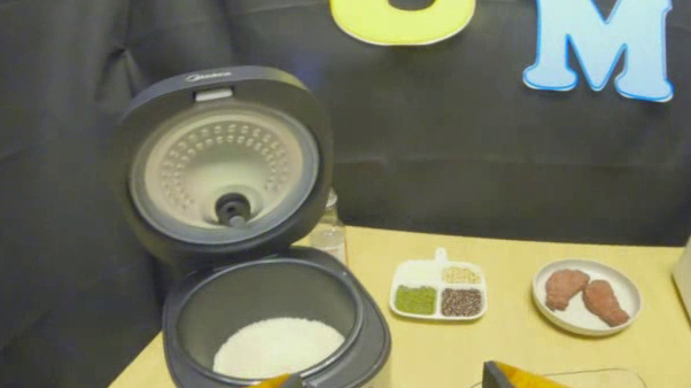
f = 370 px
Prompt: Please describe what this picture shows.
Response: The picture shows an open rice cooker containing white grains on a light-coloured table, alongside a sectioned dish of small grains or beans and a plate with two reddish-brown pieces of food, in front of a dark backdrop with colourful letters.

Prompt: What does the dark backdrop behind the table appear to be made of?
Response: Black fabric

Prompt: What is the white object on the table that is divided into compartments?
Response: It is a small sectioned dish or tray.

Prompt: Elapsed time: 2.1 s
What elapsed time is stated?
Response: The stated elapsed time is 2.1 seconds.

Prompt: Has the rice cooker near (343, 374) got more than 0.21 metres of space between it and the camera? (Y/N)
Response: Y.

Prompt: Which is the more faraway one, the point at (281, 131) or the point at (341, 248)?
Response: The point at (341, 248).

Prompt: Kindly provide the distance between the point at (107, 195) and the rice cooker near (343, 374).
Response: About 0.773 metres.

